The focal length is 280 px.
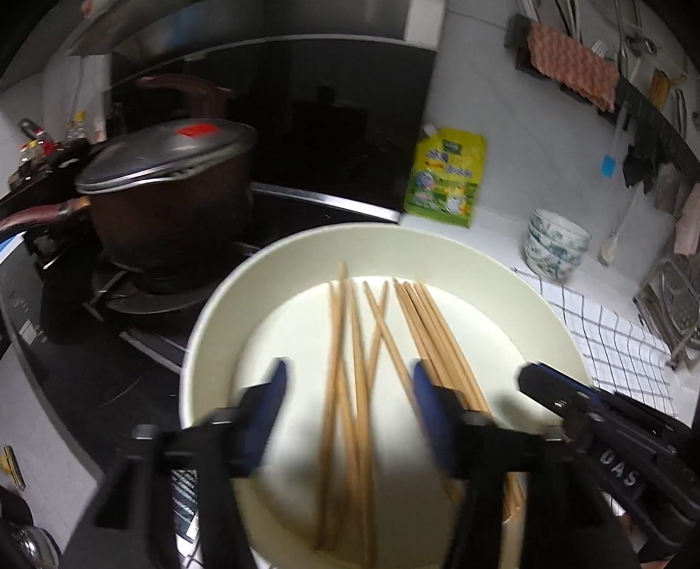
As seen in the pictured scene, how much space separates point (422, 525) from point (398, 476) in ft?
0.13

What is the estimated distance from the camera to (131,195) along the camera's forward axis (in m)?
0.15

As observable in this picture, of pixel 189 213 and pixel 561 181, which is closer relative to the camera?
pixel 189 213

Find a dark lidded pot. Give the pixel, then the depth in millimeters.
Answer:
[167,191], 162 millimeters

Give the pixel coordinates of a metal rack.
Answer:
(678, 307)

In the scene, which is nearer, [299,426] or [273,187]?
[299,426]

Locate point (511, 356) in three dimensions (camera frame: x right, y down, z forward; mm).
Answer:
(158, 69, 229)

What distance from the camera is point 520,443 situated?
0.06 m

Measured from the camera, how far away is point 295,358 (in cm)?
20.5

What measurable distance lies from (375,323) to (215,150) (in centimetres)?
19.9

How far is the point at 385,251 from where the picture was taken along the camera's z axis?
0.27m

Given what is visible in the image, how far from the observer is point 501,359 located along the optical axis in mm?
226

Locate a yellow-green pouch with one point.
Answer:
[445,177]

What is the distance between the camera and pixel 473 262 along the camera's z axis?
25.6 cm

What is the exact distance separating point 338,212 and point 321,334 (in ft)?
0.95

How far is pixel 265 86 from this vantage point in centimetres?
36.7

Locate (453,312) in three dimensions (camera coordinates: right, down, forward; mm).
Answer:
(105, 28, 265)

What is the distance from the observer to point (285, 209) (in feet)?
1.49

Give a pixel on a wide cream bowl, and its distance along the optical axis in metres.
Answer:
(215, 325), 0.159 metres

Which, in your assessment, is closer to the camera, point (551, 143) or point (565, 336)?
point (565, 336)

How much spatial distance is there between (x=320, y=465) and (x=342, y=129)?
0.44 meters
